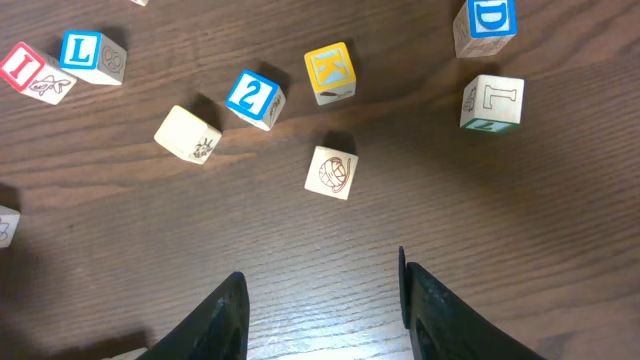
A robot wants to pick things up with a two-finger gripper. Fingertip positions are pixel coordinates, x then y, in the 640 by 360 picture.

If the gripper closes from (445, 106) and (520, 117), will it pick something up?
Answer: Yes

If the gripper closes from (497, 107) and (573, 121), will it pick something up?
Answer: No

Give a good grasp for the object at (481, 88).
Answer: [[471, 154], [488, 64]]

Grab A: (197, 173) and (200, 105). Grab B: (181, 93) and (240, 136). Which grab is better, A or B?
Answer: A

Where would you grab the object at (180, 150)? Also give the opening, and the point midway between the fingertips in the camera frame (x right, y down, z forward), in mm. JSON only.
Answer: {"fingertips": [[166, 172], [218, 101]], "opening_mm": 69, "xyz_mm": [-97, -32, 253]}

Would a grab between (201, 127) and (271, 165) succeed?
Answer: No

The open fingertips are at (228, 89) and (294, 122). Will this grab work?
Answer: Yes

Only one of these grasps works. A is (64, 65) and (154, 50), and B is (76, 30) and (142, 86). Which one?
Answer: B

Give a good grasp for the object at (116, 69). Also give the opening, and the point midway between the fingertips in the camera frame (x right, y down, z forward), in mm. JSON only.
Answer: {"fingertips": [[99, 99], [110, 30]], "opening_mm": 59, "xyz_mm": [-174, -94, 264]}

